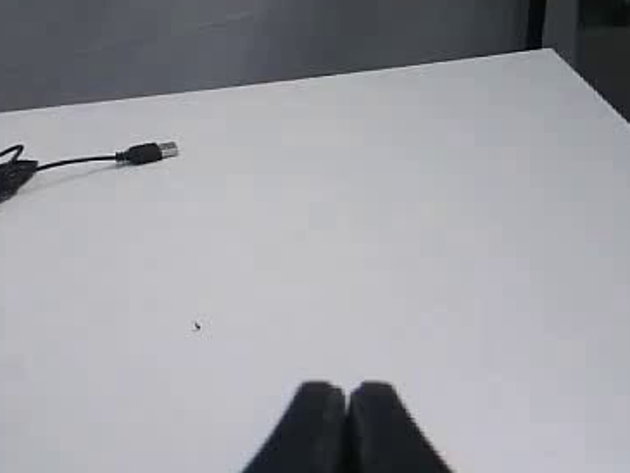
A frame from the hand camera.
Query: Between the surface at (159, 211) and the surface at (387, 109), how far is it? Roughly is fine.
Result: 19 cm.
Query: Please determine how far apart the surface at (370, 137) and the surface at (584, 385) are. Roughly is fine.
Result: 27 cm.
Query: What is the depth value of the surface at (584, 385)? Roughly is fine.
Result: 35 cm.
